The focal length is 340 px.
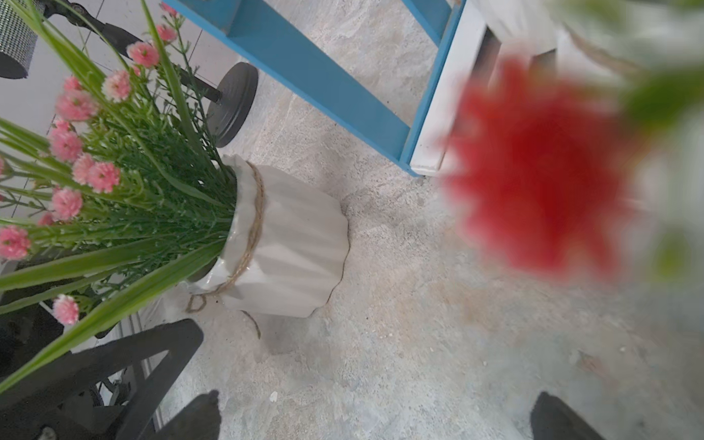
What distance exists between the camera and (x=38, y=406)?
0.156 m

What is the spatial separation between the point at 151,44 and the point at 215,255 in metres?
0.100

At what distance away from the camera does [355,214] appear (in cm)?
24.8

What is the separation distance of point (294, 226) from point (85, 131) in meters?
0.106

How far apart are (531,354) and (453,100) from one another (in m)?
0.122

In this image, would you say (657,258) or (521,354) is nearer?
(657,258)

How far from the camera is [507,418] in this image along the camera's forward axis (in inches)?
5.50

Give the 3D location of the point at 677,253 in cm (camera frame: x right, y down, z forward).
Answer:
(11.4, 1.1, 11.1)

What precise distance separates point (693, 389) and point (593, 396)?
0.095ft

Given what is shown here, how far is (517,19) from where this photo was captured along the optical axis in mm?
135

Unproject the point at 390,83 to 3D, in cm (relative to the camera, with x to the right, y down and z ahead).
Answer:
(3.0, -9.8, 26.0)

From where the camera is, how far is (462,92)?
17.8 cm

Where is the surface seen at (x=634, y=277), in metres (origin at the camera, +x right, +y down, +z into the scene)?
(0.105, 0.020, 0.119)

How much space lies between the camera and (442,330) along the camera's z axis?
173 millimetres

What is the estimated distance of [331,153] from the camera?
0.955ft

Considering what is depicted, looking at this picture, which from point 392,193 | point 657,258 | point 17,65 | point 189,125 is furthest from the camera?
point 17,65

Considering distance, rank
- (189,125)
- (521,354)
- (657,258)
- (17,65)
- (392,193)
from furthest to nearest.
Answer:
(17,65), (392,193), (189,125), (521,354), (657,258)

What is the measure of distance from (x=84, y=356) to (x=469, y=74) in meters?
0.230

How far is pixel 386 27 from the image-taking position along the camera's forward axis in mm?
286

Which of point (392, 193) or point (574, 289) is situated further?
point (392, 193)

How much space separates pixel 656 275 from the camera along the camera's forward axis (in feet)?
0.375

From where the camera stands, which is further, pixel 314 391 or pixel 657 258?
pixel 314 391
